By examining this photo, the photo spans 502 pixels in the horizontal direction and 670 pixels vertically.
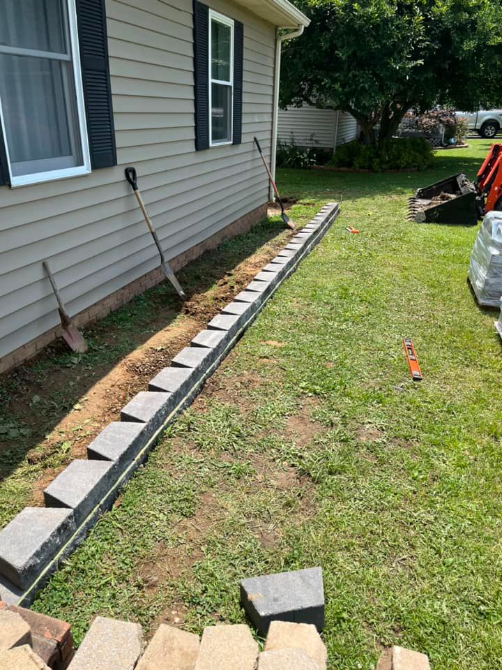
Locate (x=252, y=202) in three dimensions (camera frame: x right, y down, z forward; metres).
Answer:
(0.03, -2.21, 8.27)

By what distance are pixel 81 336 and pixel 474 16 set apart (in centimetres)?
1357

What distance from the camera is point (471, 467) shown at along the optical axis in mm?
2684

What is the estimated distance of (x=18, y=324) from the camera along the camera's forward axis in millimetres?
3301

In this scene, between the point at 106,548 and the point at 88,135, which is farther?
the point at 88,135

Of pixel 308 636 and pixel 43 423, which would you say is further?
pixel 43 423

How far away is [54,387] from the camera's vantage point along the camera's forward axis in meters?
3.28

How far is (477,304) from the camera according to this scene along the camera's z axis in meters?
4.94

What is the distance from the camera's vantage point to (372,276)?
5770mm

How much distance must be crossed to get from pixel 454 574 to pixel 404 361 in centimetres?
194

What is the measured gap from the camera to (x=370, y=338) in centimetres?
420

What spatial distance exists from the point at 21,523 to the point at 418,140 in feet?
54.1

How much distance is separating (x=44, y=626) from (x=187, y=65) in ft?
17.1

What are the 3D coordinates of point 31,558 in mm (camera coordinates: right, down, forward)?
(-845, 858, 1905)

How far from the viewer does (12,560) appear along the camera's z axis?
1.88 m

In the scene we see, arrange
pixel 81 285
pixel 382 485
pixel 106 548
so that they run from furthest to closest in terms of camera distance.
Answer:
pixel 81 285
pixel 382 485
pixel 106 548

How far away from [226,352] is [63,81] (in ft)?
7.45

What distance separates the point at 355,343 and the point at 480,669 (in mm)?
2615

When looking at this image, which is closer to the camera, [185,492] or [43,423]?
[185,492]

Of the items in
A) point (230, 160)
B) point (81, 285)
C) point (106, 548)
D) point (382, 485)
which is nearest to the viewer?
point (106, 548)

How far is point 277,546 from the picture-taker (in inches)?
86.4

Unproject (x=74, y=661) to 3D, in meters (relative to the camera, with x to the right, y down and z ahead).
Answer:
(-0.54, 1.01, 1.53)

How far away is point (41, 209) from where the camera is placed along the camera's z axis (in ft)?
11.0
